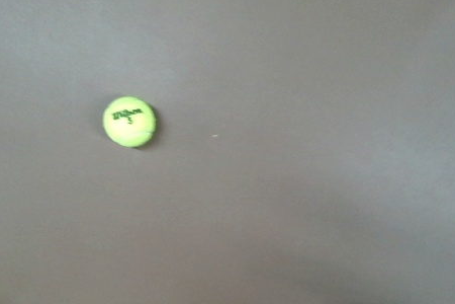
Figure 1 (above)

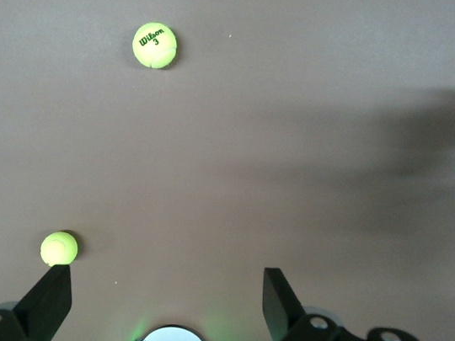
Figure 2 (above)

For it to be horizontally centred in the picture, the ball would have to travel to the right.
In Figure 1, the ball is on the left.
